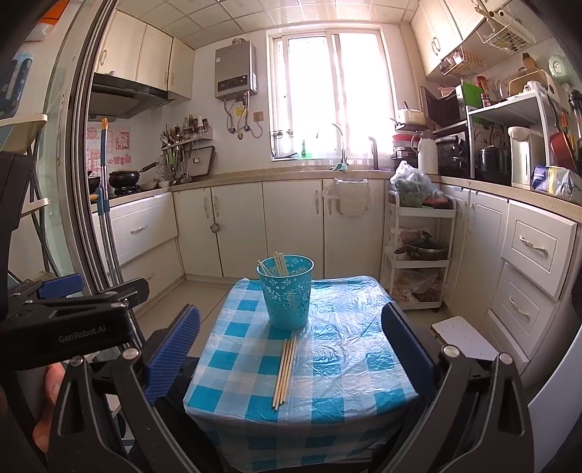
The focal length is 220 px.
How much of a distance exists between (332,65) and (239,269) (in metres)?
1.921

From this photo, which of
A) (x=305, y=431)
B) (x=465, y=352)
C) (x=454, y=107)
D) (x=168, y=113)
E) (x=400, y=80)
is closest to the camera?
(x=305, y=431)

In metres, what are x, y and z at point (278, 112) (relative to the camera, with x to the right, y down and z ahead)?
(-0.106, -1.155, 1.728)

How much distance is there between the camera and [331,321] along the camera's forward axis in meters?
0.547

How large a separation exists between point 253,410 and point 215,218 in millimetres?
1331

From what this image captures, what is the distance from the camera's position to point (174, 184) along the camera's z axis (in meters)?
1.762

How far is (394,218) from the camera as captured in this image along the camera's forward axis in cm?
107.0

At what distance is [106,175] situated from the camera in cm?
49.1

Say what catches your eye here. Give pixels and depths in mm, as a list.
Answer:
- small table [327,367]: 398 mm

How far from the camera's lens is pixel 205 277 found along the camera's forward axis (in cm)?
165.1

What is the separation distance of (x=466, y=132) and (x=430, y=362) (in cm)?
146.0

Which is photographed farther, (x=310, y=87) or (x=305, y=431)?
(x=310, y=87)

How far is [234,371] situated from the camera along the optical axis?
39.4 centimetres

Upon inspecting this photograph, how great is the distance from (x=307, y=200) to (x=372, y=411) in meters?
1.169

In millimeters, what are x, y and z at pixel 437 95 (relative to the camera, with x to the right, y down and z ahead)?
(1224, -1241, 1254)

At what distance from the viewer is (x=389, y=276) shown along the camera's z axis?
1.157m

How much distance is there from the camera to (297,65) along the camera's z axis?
1578 millimetres

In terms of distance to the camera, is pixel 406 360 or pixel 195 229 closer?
pixel 406 360
